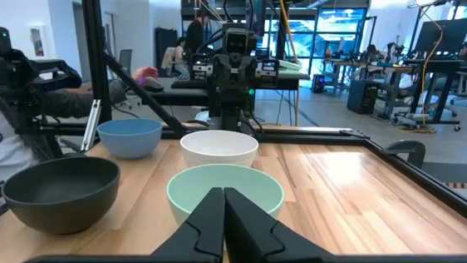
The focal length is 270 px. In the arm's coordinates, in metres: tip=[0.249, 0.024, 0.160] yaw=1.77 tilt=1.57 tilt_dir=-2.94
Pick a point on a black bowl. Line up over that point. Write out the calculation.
Black bowl: pixel (59, 194)
Going straight down, the gripper lands: below the picture
Gap right in the picture ≈ -0.238 m
Gap up in the picture ≈ 0.290 m
Picture right, in the arm's axes = (cos(yaw), sin(yaw)) = (cos(1.77), sin(1.77)) = (-0.198, 0.980)
Picture up, in the arm's axes = (-sin(yaw), cos(yaw)) = (-0.980, -0.198)
Move = gap right · picture right + gap up · picture up = -0.238 · (-0.198, 0.980) + 0.290 · (-0.980, -0.198) = (-0.237, -0.291) m
New position = tip + move = (0.249, 0.024) + (-0.237, -0.291) = (0.012, -0.267) m
Length of the move = √((-0.237)² + (-0.291)²) = 0.375 m
Already lined up (within 0.02 m)? 0.375 ≥ 0.02, so no
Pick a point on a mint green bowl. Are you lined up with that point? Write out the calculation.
Mint green bowl: pixel (190, 184)
Going straight down, the gripper lands: below the picture
Gap right in the picture ≈ -0.023 m
Gap up in the picture ≈ 0.258 m
Picture right, in the arm's axes = (cos(yaw), sin(yaw)) = (cos(1.77), sin(1.77)) = (-0.198, 0.980)
Picture up, in the arm's axes = (-sin(yaw), cos(yaw)) = (-0.980, -0.198)
Move = gap right · picture right + gap up · picture up = -0.023 · (-0.198, 0.980) + 0.258 · (-0.980, -0.198) = (-0.248, -0.074) m
New position = tip + move = (0.249, 0.024) + (-0.248, -0.074) = (0.001, -0.050) m
Length of the move = √((-0.248)² + (-0.074)²) = 0.259 m
Lined up (within 0.02 m)? 0.259 ≥ 0.02, so no
